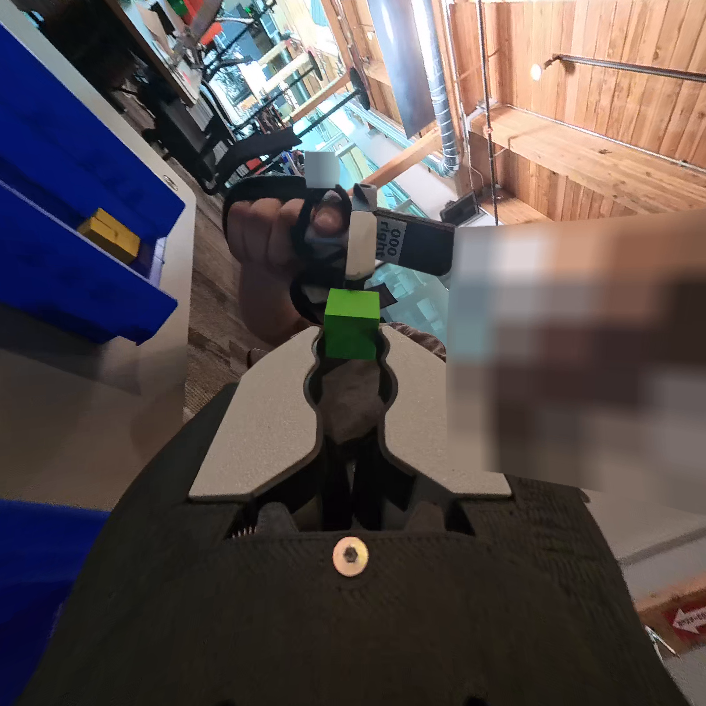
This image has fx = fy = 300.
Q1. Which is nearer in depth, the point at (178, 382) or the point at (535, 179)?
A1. Looks like the point at (178, 382).

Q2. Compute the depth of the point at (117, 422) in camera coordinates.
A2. Maybe 27.4 centimeters.

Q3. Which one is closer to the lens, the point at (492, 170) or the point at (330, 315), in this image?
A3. The point at (330, 315), by the look of it.

